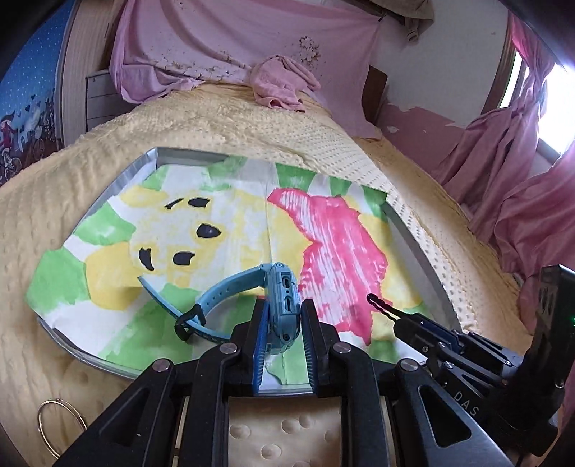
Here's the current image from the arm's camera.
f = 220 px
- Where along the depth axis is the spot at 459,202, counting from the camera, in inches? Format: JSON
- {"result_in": 29.7}
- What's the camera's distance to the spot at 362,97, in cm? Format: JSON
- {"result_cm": 125.1}
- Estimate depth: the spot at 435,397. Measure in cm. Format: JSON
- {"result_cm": 4.5}
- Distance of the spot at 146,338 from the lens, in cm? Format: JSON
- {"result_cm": 11.6}
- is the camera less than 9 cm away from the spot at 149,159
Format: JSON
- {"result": false}
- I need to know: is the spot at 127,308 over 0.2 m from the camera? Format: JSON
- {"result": false}
